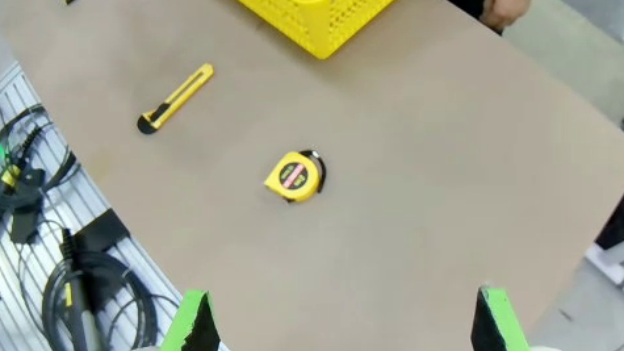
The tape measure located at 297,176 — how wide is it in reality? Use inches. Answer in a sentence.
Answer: Side to side, the width of the tape measure located at 297,176 is about 2.9 inches.
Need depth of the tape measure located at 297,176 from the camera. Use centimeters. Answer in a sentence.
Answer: In this image, the depth of the tape measure located at 297,176 is roughly 61.1 centimeters.
